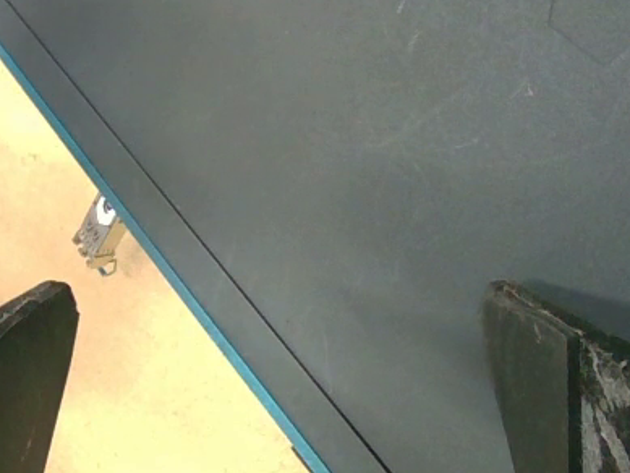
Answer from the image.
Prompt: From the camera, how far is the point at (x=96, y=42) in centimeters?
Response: 23.3cm

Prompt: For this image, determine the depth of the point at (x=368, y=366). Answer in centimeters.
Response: 18.0cm

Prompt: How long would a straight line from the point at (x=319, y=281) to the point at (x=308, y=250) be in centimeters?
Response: 0.9cm

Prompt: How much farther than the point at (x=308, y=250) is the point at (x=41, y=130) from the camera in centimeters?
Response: 13.8cm

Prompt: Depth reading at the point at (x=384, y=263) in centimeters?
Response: 17.5cm

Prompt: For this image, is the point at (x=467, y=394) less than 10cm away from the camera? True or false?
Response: false

